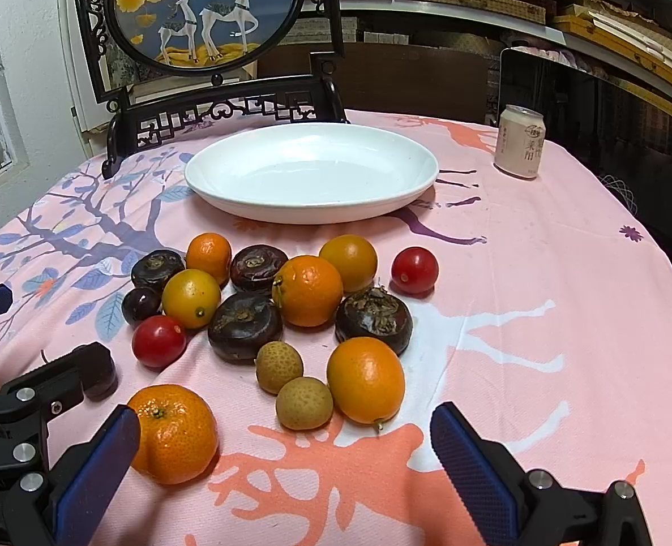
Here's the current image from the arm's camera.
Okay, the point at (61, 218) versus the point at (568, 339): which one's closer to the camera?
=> the point at (568, 339)
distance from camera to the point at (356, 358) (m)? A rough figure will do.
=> 0.15 metres
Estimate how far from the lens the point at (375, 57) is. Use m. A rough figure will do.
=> 1.03 metres
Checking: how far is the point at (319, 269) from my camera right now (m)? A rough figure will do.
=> 0.19 metres
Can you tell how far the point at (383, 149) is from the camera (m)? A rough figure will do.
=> 0.40 metres
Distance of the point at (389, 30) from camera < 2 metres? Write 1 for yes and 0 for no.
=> 1
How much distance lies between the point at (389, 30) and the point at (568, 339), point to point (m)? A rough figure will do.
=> 1.25 metres
